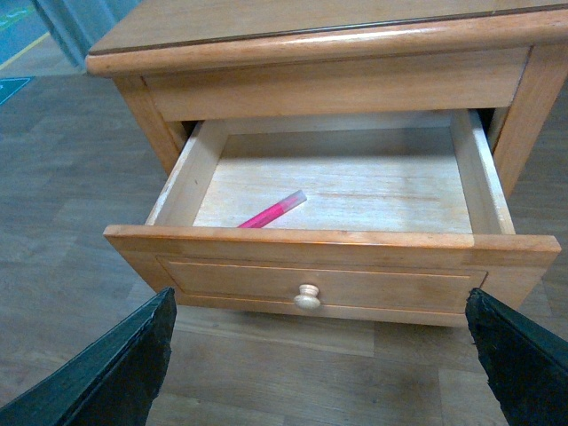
How far away does the pink marker at 271,209 sit from the point where this was shot, in centimeters? A rough figure will do.
Answer: 44 cm
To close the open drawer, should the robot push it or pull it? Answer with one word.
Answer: Push
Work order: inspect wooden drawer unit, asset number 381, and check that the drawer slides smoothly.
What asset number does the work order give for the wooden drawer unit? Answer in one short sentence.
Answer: The asset number is 381.
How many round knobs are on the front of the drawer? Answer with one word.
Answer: One
Depth reading at the point at 553,211, in centimeters? A rough figure will do.
Answer: 73 cm
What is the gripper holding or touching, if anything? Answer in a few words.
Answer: Nothing, it is empty
